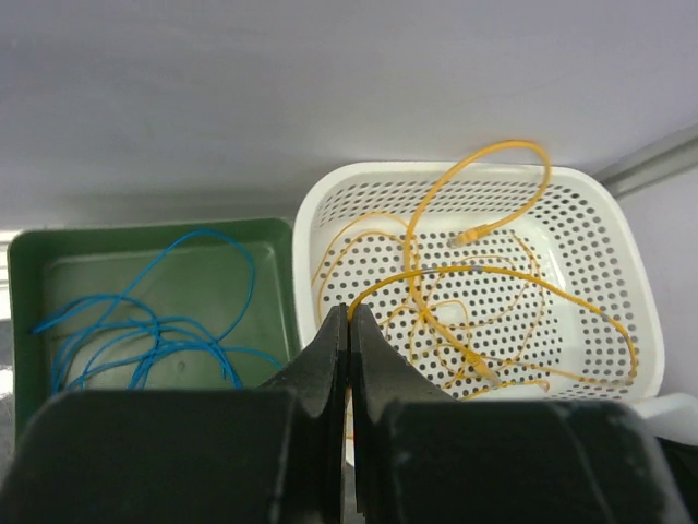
How much is the distance from pixel x=5, y=241 to pixel x=581, y=273 (centimeters)?
=> around 54.1 centimeters
I need to know which is nearer the camera, pixel x=663, y=418 or pixel x=581, y=273.
=> pixel x=663, y=418
what depth is pixel x=307, y=70 at
Measure in centimeters.
=> around 22.1 centimeters
Who's closer to the camera, pixel x=561, y=85 or pixel x=60, y=59?
=> pixel x=60, y=59
Please tell me the depth of pixel x=5, y=241 as seen from the camera. Measure in centimeters.
=> around 31.6 centimeters
How far away from the viewer does pixel x=301, y=86 sit (centimeters)?
=> around 23.4 centimeters
What's the as-the-crow-flies distance from pixel x=561, y=85 to pixel x=60, y=59 (centimeters)?
=> around 28.1 centimeters
Say how far pixel x=663, y=418 is from pixel x=307, y=70. Measure in centimeters.
=> around 41.3 centimeters
